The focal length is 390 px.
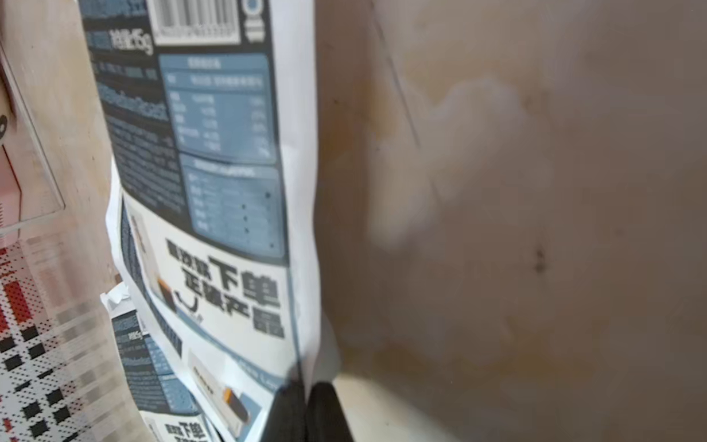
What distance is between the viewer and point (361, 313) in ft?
0.333

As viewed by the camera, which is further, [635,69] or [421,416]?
[421,416]

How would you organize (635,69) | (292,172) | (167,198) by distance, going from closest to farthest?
(635,69), (292,172), (167,198)

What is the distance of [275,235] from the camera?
84 millimetres

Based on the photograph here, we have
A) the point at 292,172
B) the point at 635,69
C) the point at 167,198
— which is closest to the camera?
the point at 635,69

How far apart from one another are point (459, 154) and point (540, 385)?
0.042m

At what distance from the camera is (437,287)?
0.084 m

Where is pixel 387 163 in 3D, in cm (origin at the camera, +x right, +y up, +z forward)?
(0.6, 1.1, 8.0)

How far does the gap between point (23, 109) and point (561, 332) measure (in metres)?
0.388

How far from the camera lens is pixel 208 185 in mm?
86

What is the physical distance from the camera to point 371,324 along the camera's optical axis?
0.101 metres

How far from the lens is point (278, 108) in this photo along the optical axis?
6.9cm

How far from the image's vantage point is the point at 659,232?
58mm

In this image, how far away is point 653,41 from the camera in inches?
2.02

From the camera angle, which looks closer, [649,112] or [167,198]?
[649,112]

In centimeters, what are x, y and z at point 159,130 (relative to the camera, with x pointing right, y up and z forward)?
(-4.7, 2.1, 8.7)

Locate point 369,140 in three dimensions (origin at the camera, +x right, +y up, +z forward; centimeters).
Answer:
(0.3, 1.6, 8.0)

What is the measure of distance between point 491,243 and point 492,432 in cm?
4.1

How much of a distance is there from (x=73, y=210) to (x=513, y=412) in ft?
1.038

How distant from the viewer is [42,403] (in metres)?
0.603

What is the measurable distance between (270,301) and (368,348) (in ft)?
0.097

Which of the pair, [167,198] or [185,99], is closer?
[185,99]
